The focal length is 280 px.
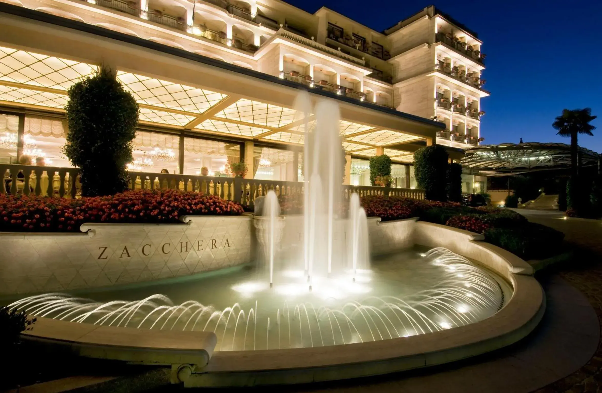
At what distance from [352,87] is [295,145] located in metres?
15.7

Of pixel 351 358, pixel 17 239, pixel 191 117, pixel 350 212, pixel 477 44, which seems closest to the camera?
pixel 351 358

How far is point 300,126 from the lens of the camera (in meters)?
15.4

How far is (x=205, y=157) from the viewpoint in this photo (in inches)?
749

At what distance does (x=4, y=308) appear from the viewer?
185 cm

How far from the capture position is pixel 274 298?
5160 millimetres

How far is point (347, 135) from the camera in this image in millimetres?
16891

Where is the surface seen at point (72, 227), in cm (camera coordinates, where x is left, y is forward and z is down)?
(434, 531, 59)

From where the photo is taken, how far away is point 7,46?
7.14 meters

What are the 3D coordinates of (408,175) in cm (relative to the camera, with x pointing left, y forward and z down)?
(-1158, 2991, -225)

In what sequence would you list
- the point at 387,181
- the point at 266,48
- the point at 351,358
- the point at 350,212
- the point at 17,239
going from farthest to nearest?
the point at 266,48, the point at 387,181, the point at 350,212, the point at 17,239, the point at 351,358

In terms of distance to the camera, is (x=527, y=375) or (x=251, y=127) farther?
(x=251, y=127)

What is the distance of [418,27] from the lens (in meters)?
36.9

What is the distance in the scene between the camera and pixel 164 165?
17312 mm

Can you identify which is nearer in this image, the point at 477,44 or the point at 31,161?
the point at 31,161

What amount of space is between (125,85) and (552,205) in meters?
39.2

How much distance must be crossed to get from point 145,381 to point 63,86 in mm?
11848

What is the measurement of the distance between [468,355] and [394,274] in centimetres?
435

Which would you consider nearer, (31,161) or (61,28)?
(61,28)

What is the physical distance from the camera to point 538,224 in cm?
1019

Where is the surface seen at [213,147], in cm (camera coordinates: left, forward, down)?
(569, 1809, -321)

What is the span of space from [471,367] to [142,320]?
165 inches

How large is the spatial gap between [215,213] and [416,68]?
37.9 meters
